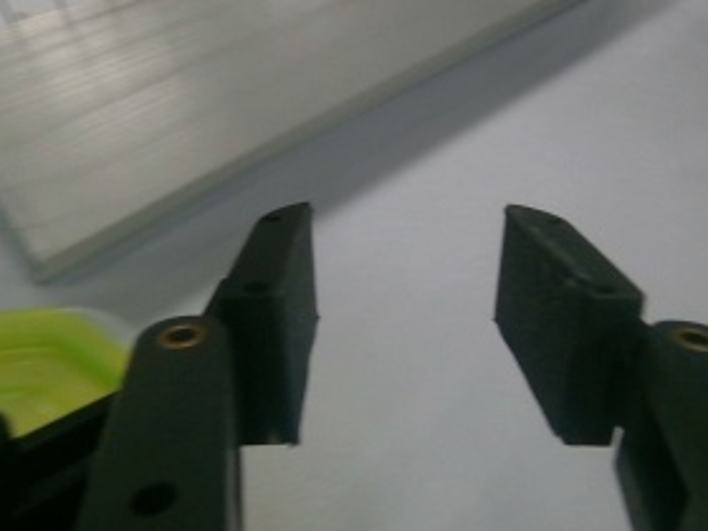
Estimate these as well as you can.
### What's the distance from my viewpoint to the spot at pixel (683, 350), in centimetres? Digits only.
7.1

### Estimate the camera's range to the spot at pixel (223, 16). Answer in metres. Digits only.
0.291

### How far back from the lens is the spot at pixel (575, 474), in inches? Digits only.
6.9

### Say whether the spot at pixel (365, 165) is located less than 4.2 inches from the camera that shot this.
No.

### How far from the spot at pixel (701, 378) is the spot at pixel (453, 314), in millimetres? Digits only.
142

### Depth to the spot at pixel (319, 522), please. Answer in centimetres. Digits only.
16.4

